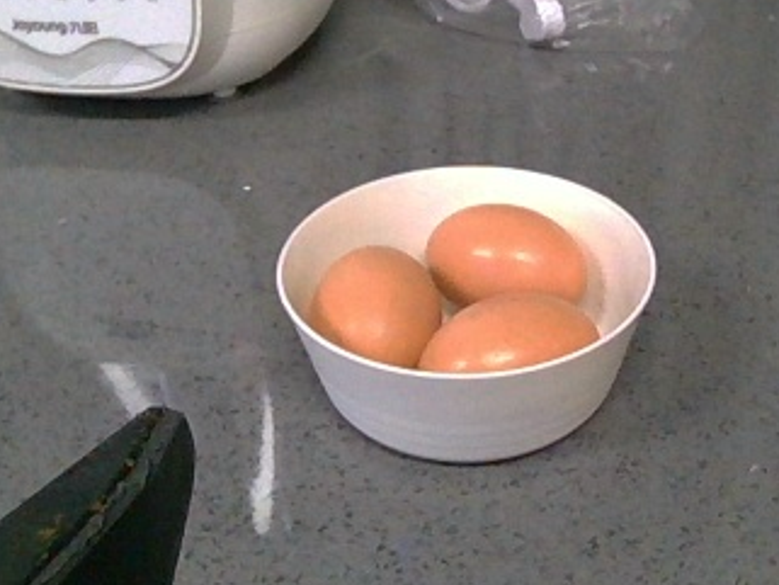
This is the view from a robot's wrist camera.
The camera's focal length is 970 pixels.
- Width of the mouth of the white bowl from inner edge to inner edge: 11.0 cm
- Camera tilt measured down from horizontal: 34°
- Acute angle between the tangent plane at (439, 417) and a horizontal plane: 75°
